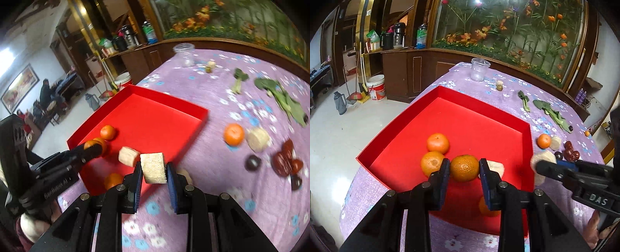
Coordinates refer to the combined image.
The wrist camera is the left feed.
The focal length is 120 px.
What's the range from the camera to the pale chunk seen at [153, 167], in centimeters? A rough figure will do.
Around 11 cm
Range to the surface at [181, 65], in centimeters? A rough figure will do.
Around 40 cm
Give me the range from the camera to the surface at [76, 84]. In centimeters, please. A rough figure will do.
Around 302 cm
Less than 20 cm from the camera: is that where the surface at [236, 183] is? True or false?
True
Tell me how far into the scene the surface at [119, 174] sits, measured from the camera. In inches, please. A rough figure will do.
Around 7 in
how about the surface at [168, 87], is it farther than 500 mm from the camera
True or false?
False
